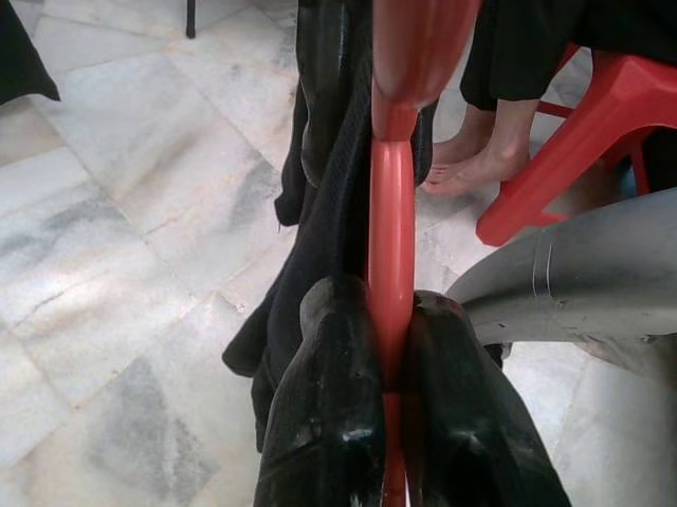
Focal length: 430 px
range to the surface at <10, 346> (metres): 0.758
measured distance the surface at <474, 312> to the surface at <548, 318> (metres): 0.075
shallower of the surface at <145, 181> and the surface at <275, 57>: surface at <145, 181>
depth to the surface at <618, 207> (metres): 0.300
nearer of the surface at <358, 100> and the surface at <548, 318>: surface at <358, 100>
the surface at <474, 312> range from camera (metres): 0.411
